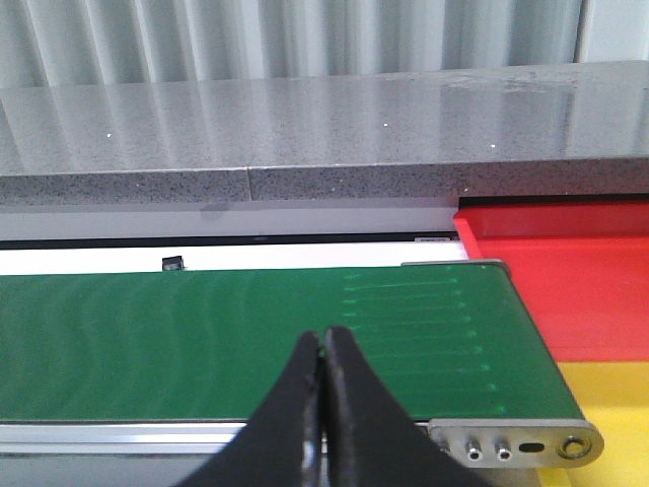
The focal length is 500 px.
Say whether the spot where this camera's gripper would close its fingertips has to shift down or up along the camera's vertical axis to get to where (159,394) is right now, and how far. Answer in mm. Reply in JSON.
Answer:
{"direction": "down", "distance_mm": 56}

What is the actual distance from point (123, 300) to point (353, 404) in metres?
0.314

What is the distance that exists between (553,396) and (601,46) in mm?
891

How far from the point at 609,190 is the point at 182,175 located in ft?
1.427

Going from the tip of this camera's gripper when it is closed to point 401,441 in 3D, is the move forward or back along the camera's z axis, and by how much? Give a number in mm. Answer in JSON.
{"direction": "back", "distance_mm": 46}

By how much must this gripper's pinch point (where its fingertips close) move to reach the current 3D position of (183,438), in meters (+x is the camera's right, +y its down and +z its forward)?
(-0.073, 0.073, 0.138)

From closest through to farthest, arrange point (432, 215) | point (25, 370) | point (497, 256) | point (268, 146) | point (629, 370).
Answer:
point (25, 370) → point (629, 370) → point (497, 256) → point (432, 215) → point (268, 146)

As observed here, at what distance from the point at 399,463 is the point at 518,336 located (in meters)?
0.258

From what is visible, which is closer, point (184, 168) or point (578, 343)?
point (578, 343)

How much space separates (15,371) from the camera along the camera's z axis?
0.298 m

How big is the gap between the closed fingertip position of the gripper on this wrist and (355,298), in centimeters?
22.7

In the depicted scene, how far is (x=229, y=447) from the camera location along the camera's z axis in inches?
2.74

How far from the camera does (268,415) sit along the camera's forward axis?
78 millimetres

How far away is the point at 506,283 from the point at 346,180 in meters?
0.220

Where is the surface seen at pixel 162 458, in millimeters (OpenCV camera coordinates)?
(-82, 117, 261)

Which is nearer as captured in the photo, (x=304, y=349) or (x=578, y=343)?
(x=304, y=349)

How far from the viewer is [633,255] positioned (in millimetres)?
492

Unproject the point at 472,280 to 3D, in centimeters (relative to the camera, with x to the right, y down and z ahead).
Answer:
(10.6, 3.4, 35.2)

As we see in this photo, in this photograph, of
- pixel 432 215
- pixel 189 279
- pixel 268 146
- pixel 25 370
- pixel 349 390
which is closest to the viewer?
pixel 349 390

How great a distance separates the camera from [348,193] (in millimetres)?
526

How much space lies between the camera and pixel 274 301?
346 mm

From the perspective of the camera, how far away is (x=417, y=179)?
1.681 feet

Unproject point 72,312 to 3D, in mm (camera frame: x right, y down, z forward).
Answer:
(-172, 56, 349)

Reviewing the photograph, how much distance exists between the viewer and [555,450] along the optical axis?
240 mm

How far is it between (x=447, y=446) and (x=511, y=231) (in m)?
0.341

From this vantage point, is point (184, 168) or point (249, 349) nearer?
point (249, 349)

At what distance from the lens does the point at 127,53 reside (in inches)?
39.47
